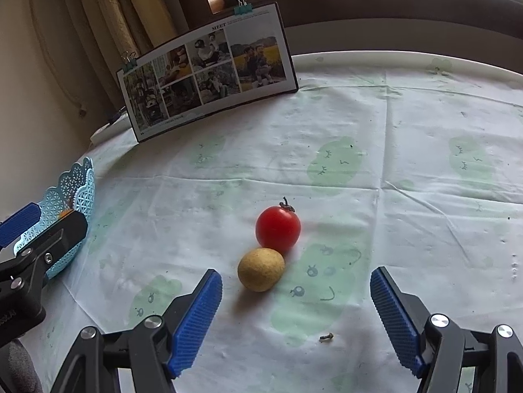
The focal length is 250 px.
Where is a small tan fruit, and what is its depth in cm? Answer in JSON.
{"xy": [260, 269], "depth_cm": 13.2}
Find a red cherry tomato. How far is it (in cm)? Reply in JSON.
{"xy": [278, 229], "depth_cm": 14.7}
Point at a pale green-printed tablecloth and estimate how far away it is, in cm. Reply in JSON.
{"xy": [419, 150], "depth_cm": 19.2}
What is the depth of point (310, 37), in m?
0.574
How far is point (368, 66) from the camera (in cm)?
33.5
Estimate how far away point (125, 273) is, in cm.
17.2
